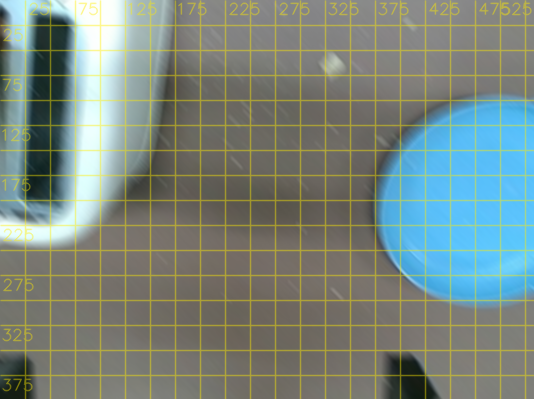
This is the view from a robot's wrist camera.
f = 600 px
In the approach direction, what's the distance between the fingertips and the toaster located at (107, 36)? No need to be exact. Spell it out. Eight inches
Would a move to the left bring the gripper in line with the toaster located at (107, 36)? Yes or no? Yes
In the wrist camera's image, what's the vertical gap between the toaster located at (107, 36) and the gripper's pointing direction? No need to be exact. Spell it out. Four inches up
